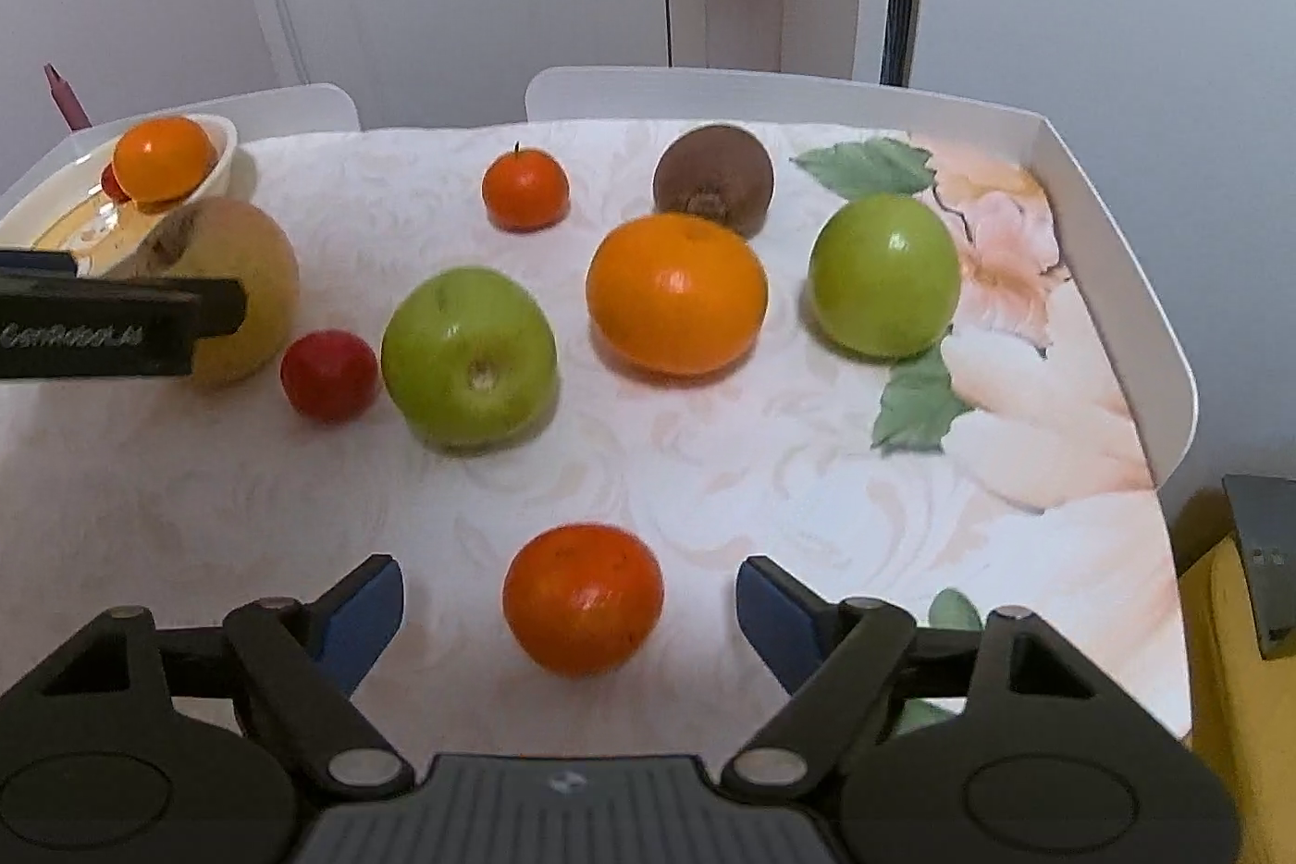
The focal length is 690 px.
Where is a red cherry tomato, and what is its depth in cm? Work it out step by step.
Pixel: (327, 372)
Edges: (328, 329), (328, 424)
Span in the image = 424 - 329 = 95 px
Actual span ~ 3.2 cm
Depth = focal length * actual span / span in the image = 690 * 3.2 / 95 = 23.2 cm
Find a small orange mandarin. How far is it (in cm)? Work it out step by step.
Pixel: (582, 596)
Edges: (525, 653), (639, 539)
Span in the image = sqrt((639 - 525)**2 + (653 - 539)**2) = 161 px
Actual span ~ 3.7 cm
Depth = focal length * actual span / span in the image = 690 * 3.7 / 161 = 15.9 cm
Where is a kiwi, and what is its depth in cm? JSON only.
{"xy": [709, 179], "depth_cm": 25.1}
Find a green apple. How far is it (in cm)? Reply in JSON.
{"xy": [468, 354], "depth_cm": 18.7}
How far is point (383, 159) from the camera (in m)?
0.345
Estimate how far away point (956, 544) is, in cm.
17.2
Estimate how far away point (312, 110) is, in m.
0.360
